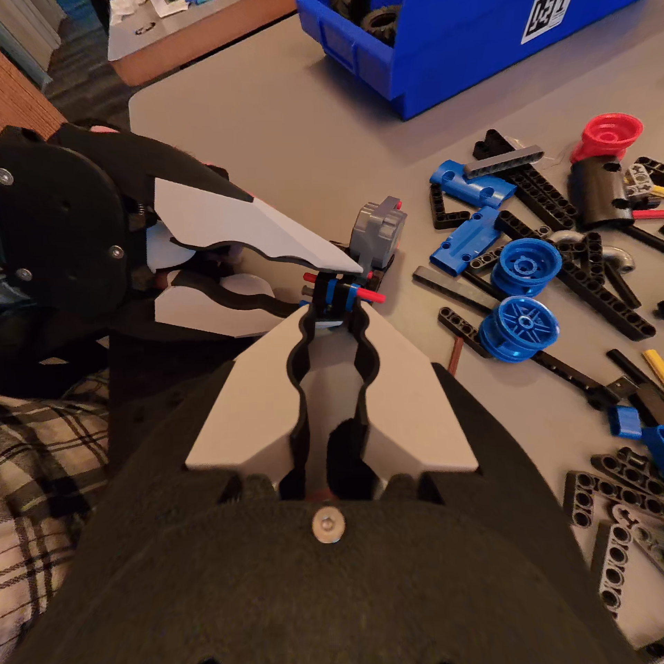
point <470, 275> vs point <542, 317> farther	Point <470, 275>
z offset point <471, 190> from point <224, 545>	15.4 cm
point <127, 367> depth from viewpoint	18.7 cm
